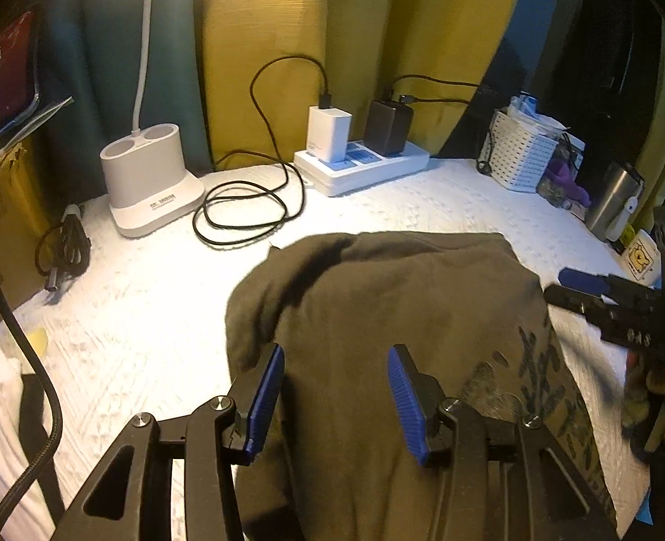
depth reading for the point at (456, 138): 39.3 centimeters
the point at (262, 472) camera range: 10.2 centimeters
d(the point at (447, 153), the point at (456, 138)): 3.3 centimeters
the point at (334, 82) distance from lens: 26.2 centimeters
